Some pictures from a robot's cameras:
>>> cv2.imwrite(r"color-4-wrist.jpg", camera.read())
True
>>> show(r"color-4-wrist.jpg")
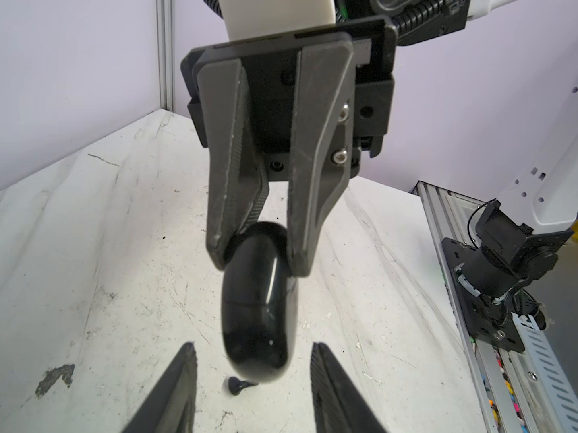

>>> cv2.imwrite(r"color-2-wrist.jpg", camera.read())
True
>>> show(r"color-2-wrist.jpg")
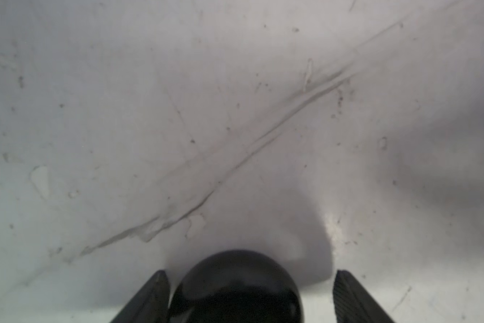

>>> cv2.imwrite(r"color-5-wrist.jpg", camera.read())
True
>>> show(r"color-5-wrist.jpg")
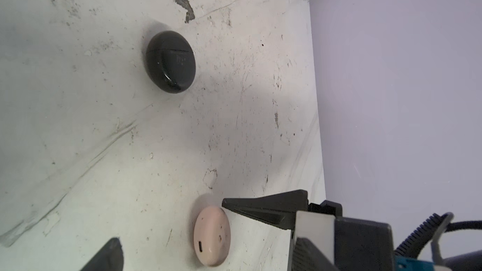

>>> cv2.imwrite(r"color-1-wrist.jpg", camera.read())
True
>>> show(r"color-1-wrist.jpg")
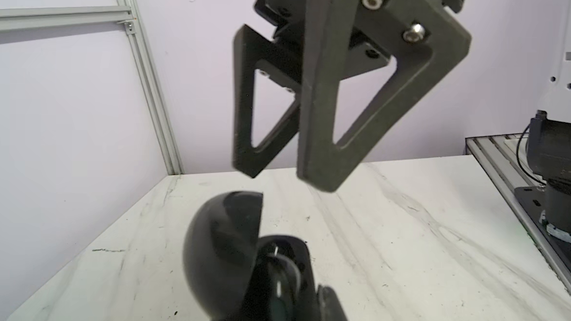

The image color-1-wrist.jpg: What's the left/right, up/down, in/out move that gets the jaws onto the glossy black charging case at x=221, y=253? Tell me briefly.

The fingertips need to go 1.5 cm to the left, 2.3 cm up and 0.2 cm back.

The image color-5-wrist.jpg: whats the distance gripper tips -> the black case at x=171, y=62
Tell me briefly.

About 13.6 cm from the black case at x=171, y=62.

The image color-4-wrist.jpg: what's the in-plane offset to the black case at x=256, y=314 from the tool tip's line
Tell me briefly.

Translate 0.1 cm to the left and 2.8 cm up.

